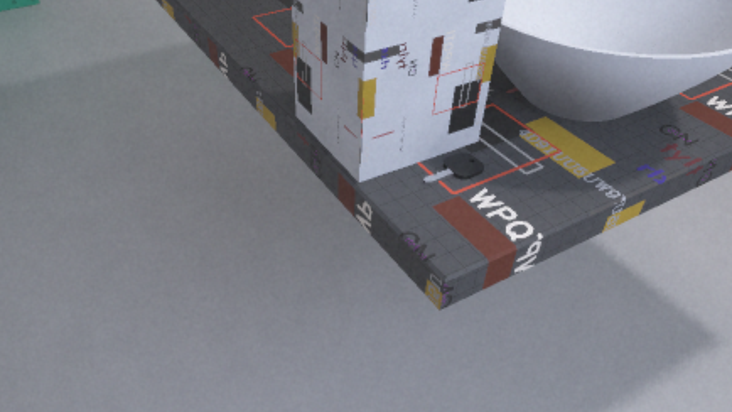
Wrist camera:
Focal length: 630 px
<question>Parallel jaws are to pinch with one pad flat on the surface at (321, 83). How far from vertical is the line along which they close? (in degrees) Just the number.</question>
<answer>90</answer>
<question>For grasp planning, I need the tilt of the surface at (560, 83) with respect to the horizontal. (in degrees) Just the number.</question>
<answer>52</answer>
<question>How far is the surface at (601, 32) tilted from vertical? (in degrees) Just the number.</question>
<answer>43</answer>
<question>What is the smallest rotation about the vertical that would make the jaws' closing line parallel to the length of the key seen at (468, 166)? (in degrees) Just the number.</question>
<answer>31</answer>
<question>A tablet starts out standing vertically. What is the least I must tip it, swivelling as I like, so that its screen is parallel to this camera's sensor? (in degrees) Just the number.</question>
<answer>40</answer>
